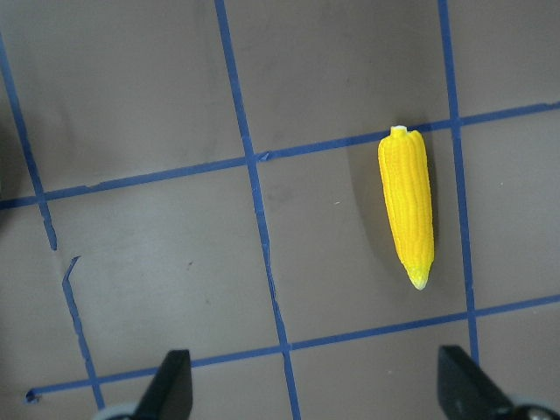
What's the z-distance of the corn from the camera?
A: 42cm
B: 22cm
A
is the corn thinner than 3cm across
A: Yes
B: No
B
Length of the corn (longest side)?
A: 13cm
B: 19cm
B
